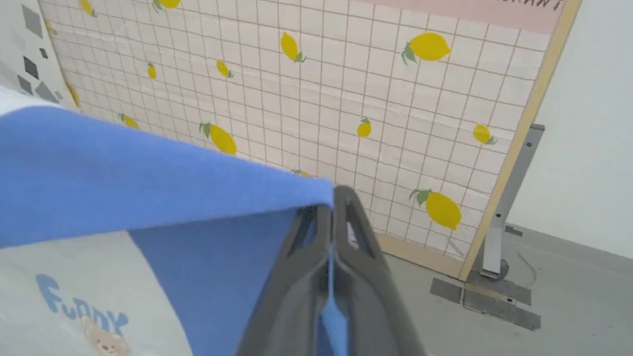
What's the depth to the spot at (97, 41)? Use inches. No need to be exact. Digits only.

42

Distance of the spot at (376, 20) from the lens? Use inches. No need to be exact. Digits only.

28

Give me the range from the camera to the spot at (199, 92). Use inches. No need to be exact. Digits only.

40

